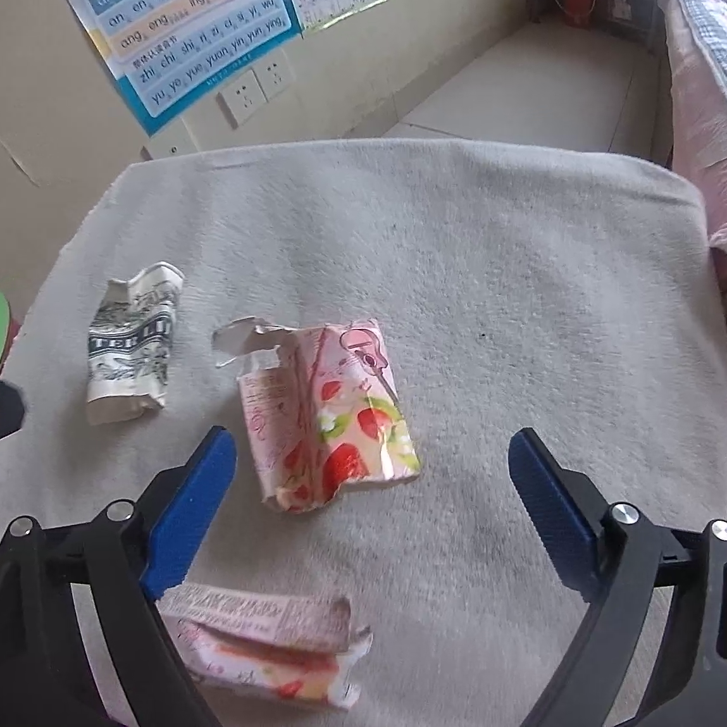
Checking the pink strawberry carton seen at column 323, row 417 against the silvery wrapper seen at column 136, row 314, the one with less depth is the pink strawberry carton.
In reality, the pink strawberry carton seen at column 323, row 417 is 6 centimeters wide.
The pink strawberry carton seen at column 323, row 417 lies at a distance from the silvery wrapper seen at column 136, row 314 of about 13 centimeters.
